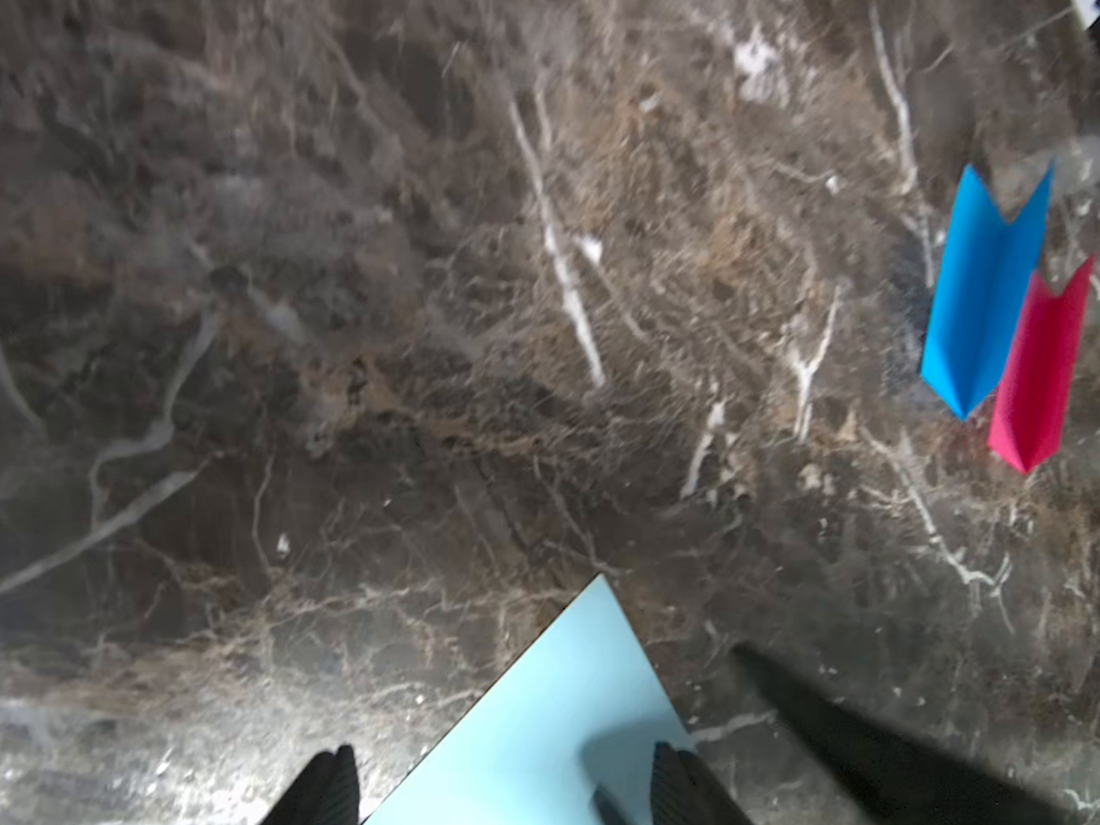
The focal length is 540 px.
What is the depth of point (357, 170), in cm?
13.8
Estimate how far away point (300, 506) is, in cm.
13.5
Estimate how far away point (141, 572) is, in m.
0.119
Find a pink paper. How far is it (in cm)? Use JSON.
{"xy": [1040, 370], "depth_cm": 34.6}
